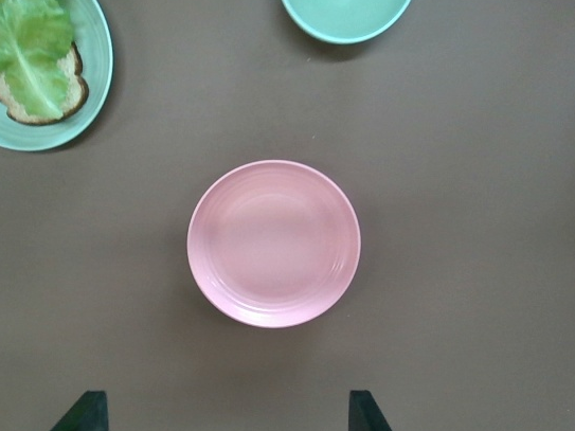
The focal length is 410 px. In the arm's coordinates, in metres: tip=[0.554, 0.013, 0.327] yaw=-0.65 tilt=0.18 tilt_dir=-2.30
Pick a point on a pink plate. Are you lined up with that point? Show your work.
Pink plate: at (274, 232)
Going straight down, the gripper lands at: (250, 222)
Gap right in the picture ≈ 0.029 m
Gap up in the picture ≈ -0.013 m
Picture right, in the arm's axes = (cos(yaw), sin(yaw)) = (cos(-0.65), sin(-0.65)) = (0.796, -0.605)
Picture up, in the arm's axes = (-sin(yaw), cos(yaw)) = (0.605, 0.796)
Move = gap right × picture right + gap up × picture up = 0.029 × (0.796, -0.605) + (-0.013) × (0.605, 0.796) = (0.015, -0.028) m
Goal = tip + move = (0.554, 0.013) + (0.015, -0.028) = (0.569, -0.015) m
Distance to move = √(0.015² + (-0.028)²) = 0.032 m
Lined up (within 0.02 m)? 0.032 ≥ 0.02, so no
